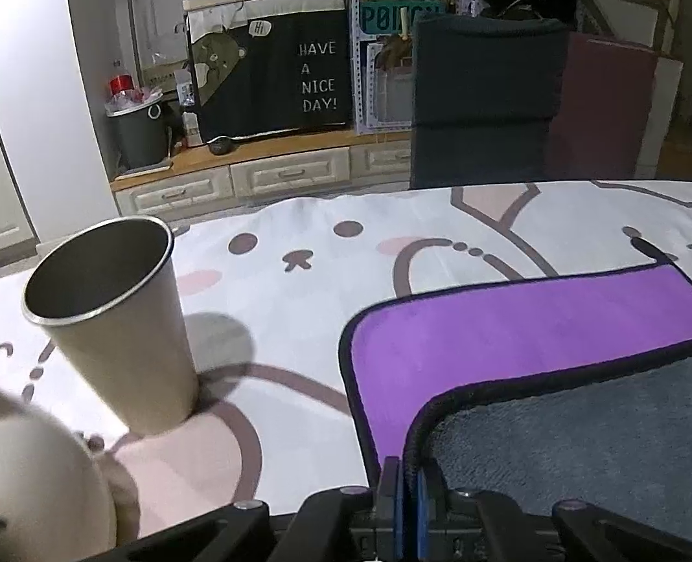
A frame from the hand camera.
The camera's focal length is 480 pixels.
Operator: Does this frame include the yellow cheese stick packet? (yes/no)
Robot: no
